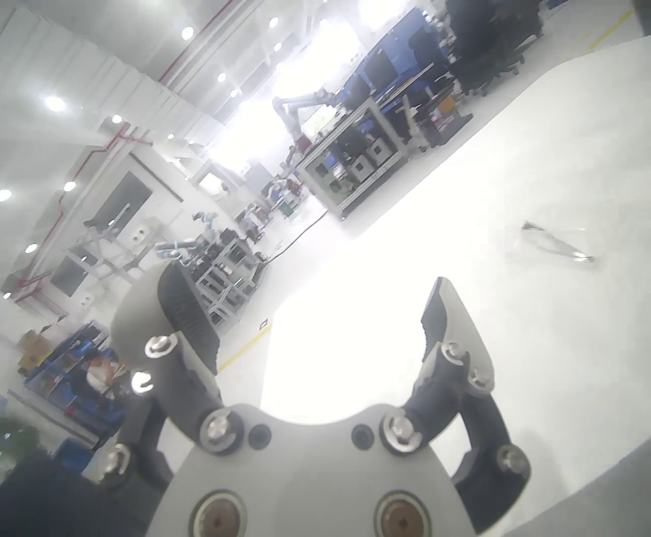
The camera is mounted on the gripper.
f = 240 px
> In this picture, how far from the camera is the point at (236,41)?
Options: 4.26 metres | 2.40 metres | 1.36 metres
4.26 metres
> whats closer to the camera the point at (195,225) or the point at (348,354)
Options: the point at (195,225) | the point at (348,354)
the point at (348,354)
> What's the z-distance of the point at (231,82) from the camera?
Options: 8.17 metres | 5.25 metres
5.25 metres
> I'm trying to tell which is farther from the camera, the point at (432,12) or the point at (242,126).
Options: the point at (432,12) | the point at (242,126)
the point at (242,126)
